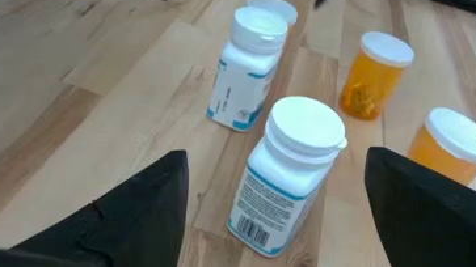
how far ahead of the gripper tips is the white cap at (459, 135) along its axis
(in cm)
14.0
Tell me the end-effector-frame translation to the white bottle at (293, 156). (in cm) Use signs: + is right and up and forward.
1.7, -4.4, 8.8
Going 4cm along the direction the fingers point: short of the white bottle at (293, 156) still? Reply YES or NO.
YES
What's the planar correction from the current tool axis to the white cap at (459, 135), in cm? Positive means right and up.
12.6, -5.7
